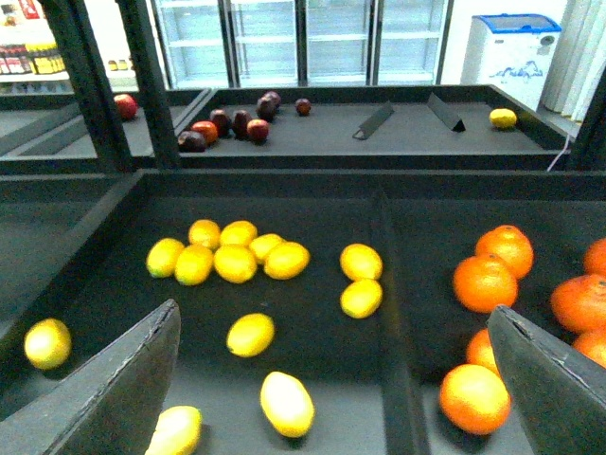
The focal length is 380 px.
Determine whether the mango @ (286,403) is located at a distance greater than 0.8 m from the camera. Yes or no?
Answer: No.
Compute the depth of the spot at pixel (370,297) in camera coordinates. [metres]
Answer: 0.617
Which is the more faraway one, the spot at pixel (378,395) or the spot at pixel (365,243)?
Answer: spot at pixel (365,243)
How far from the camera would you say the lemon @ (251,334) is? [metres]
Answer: 0.562
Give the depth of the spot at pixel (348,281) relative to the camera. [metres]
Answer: 0.715
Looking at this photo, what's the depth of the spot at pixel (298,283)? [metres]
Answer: 0.713
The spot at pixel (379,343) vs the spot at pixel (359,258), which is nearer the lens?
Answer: spot at pixel (379,343)
